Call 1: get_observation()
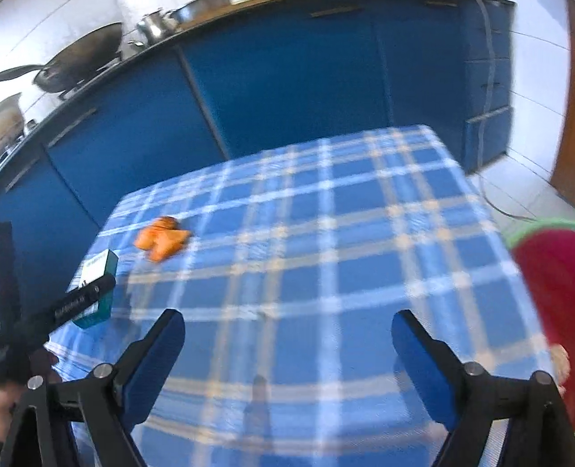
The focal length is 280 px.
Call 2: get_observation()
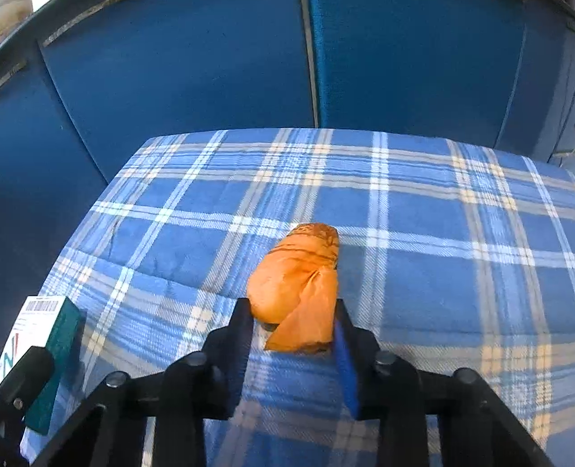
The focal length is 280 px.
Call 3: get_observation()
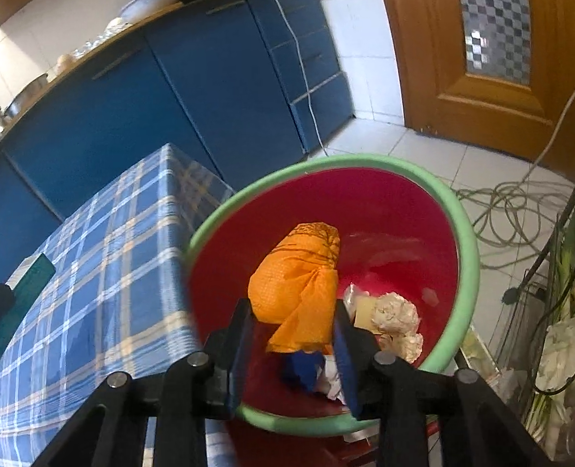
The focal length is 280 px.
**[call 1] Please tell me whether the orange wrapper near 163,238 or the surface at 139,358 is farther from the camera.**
The orange wrapper near 163,238 lies farther out.

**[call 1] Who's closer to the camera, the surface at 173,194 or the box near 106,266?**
The box near 106,266 is nearer the lens.

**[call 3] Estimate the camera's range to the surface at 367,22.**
It's roughly 86 centimeters from the lens.

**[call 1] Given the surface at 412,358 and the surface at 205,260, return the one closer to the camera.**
Looks like the surface at 412,358.

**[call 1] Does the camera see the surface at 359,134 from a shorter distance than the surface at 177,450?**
nope

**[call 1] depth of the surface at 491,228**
The depth is 20 centimeters.

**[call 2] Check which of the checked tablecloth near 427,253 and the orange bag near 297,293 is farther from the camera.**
The checked tablecloth, it's more distant.

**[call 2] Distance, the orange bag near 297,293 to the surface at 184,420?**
Best guess: 7 centimeters.

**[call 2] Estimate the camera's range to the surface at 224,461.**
About 9 centimeters from the camera.

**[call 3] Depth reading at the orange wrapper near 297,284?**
It's about 12 centimeters away.

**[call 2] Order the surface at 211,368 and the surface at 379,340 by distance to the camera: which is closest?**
The nearer one is the surface at 211,368.

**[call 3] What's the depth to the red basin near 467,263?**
I'd estimate 14 centimeters.

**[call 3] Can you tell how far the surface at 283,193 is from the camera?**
Roughly 29 centimeters from the viewpoint.

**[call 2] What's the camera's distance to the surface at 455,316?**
I'd say 12 centimeters.

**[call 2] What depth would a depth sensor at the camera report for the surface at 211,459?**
Depth: 9 centimeters.

